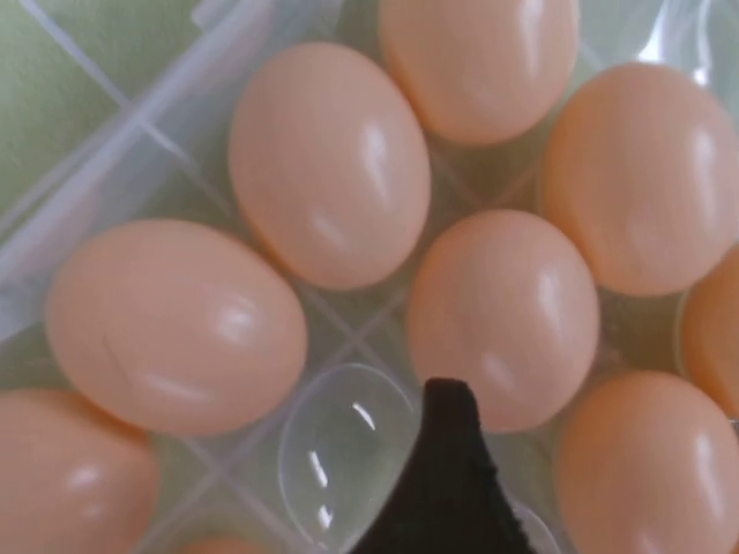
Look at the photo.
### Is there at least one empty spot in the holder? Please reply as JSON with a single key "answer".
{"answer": "yes"}

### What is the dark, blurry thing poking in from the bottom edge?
It looks like a finger of the gripper that is carrying the camera.

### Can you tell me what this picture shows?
Several brown eggs sit in and around a clear plastic holder on a greenish surface with pale lines, with a dark gripper finger reaching in from the bottom.

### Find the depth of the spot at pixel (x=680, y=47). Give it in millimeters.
197 mm

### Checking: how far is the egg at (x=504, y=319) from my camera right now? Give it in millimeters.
146 mm

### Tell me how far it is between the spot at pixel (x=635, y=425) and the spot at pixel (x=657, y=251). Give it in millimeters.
41 mm

